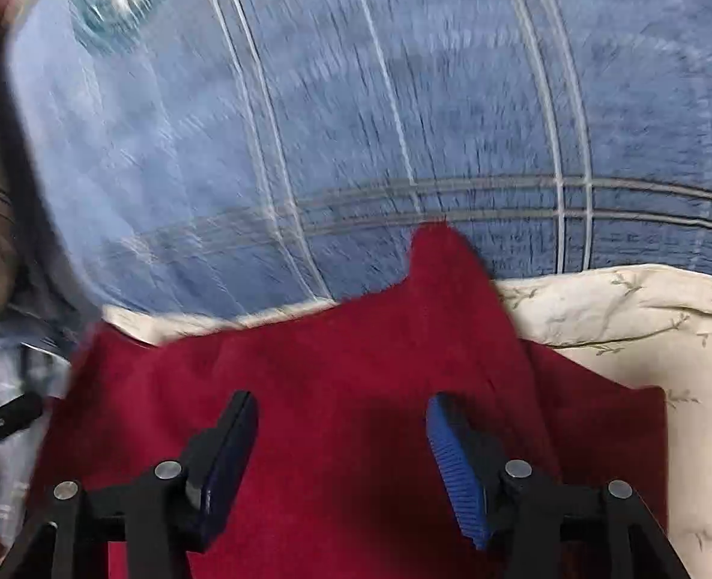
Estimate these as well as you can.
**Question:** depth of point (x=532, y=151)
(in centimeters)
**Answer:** 14.8 centimetres

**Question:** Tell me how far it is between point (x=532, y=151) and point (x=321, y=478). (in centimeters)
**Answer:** 17.7 centimetres

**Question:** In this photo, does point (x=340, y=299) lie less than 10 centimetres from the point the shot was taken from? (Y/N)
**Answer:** N

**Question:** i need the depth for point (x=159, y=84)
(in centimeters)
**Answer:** 19.6 centimetres

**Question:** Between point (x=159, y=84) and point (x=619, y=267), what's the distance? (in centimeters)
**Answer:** 30.2 centimetres

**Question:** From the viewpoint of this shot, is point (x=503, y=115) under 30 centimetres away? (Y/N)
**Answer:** Y

